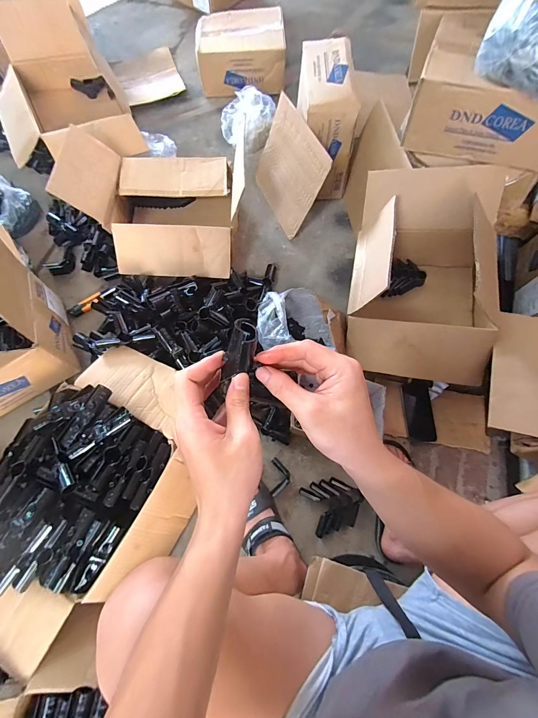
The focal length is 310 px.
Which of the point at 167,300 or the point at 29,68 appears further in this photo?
the point at 29,68

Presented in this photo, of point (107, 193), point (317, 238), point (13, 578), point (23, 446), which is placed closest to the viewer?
point (13, 578)

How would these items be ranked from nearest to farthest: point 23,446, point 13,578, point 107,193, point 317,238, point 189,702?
point 189,702
point 13,578
point 23,446
point 107,193
point 317,238

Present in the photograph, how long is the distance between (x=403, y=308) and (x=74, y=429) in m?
0.865

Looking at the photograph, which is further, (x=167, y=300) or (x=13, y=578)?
(x=167, y=300)

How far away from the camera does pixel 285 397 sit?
0.904ft

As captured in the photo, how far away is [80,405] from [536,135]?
1154 mm

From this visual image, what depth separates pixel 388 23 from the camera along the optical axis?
4.854 feet

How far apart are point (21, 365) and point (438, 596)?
88.7 cm

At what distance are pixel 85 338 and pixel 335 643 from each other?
0.812 m

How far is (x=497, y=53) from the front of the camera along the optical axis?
569 mm

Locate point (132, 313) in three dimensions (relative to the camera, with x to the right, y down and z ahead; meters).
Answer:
(-0.347, -0.116, 0.775)

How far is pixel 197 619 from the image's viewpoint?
0.768 ft

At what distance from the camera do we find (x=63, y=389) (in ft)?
2.206

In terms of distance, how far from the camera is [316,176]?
84.1 cm

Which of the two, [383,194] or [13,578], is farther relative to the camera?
[383,194]

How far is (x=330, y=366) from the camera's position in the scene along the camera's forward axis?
0.889 feet

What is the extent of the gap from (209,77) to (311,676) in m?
1.720

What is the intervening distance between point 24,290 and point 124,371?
31.9 centimetres

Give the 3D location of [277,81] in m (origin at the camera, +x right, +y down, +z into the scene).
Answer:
(0.034, -1.106, 1.218)

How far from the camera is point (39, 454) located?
591 mm

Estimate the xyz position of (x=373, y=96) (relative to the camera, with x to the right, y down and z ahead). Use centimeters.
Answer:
(35.3, -88.6, 103.2)

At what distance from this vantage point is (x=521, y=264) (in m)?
0.835
